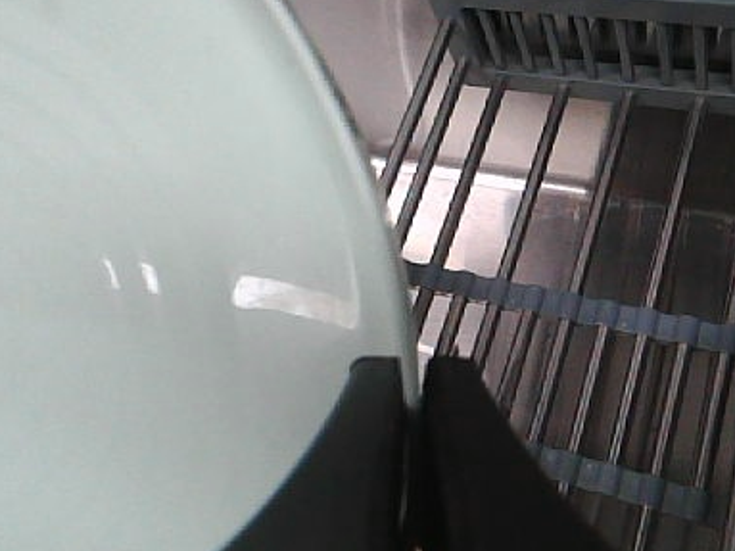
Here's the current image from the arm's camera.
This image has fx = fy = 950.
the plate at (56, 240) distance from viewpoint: 16.1 centimetres.
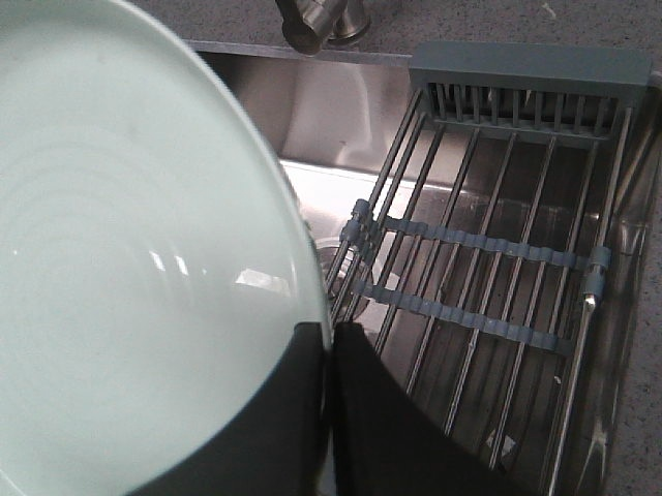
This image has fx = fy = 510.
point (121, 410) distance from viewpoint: 15.6 centimetres.
